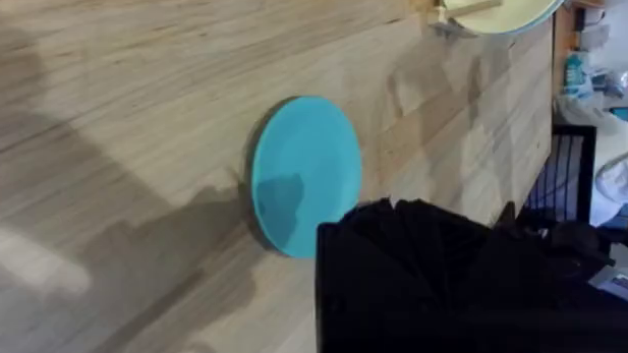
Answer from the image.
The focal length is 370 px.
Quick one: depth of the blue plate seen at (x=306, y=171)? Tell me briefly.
About 10.5 in from the camera.
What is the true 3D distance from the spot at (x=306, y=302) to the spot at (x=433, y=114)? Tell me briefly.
Somewhere around 10.4 in.
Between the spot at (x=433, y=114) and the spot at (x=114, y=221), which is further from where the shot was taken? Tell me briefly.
Farther: the spot at (x=433, y=114)
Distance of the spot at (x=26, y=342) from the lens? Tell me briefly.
Close to 5.8 in.
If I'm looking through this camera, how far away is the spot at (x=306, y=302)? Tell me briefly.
Roughly 11.1 in from the viewpoint.
